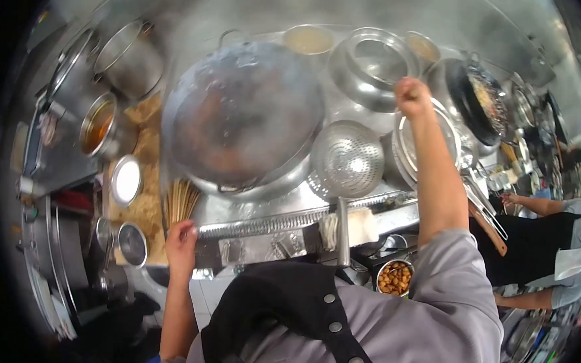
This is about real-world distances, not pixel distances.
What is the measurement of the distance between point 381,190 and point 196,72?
2.388ft

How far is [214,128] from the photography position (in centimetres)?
54.7

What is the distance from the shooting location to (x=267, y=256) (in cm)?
55.2

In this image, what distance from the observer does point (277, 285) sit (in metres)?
0.279

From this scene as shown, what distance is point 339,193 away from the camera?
62.2 cm

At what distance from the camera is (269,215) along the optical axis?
0.634 m

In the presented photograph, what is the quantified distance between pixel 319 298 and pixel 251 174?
0.944 ft

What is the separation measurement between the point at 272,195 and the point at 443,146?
1.586 ft

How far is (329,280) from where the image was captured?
285mm

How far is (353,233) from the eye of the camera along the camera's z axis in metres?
0.538

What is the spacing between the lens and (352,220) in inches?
21.39

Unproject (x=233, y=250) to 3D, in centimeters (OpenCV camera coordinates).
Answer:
(-16.5, 19.5, 54.0)

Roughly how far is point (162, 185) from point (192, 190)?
0.123m

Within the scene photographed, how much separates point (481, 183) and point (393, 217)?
42.0 cm

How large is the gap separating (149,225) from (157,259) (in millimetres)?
115

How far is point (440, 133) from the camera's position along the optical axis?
0.321 m

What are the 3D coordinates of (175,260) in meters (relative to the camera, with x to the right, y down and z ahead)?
(-0.232, 0.157, 0.337)

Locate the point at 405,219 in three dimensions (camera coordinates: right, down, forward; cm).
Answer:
(36.6, 12.8, 57.5)
